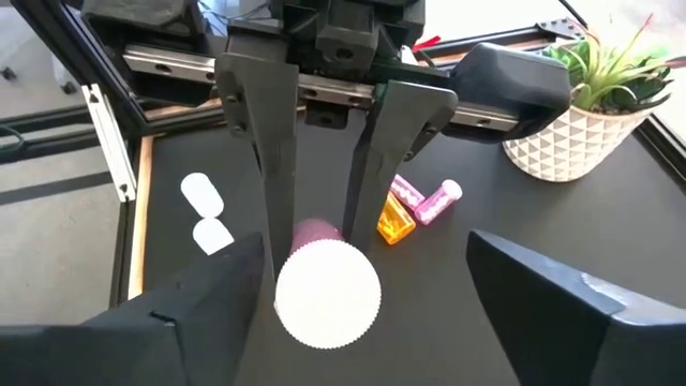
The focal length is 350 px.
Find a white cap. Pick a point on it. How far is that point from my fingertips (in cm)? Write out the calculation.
Where the fingertips would meet: at (375, 252), depth ≈ 10.9 cm
White cap: at (327, 303), depth ≈ 9.3 cm
Ahead = object depth − fingertip depth = 9.3 − 10.9 = -1.6 cm
Right of the fingertips ≈ -1.4 cm
Down from the fingertips ≈ 1.1 cm
Total distance = √(ahead² + right² + down²) = √((-1.6)² + (-1.4)² + 1.1²) = 2.4 cm
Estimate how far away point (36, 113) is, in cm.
55.0
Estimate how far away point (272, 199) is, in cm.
13.4
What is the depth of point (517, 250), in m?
0.089
